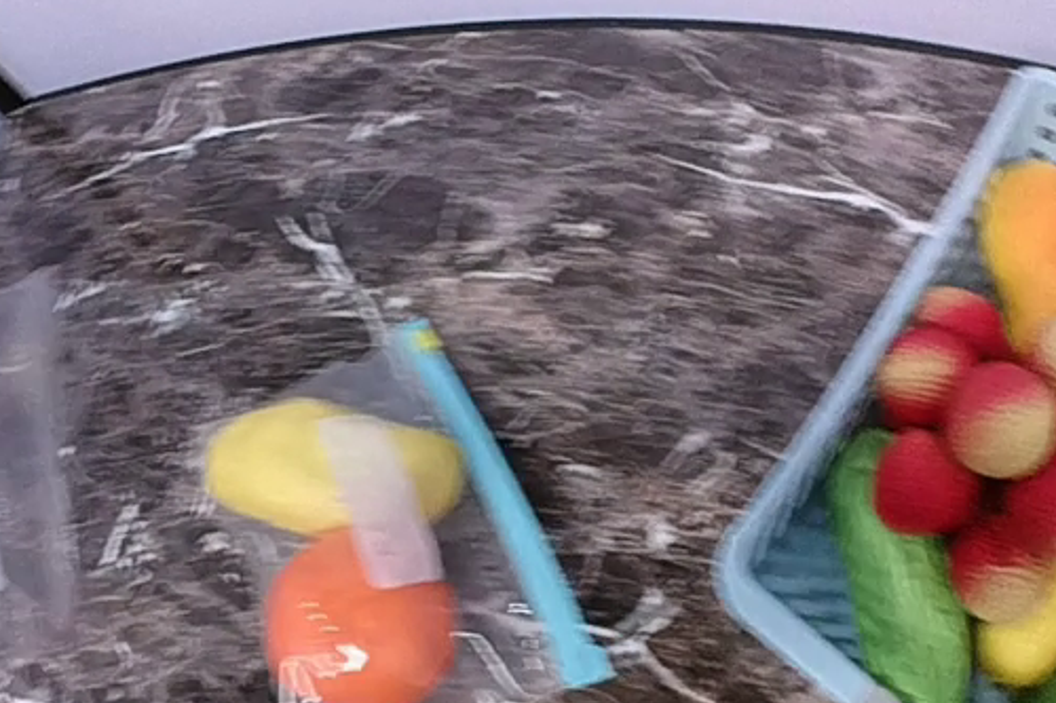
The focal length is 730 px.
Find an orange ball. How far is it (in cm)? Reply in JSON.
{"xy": [372, 651], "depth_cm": 24.8}
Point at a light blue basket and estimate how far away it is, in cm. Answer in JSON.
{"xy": [780, 571], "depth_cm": 27.6}
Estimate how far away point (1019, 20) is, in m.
0.326
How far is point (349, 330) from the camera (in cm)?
38.7
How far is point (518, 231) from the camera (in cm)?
38.0
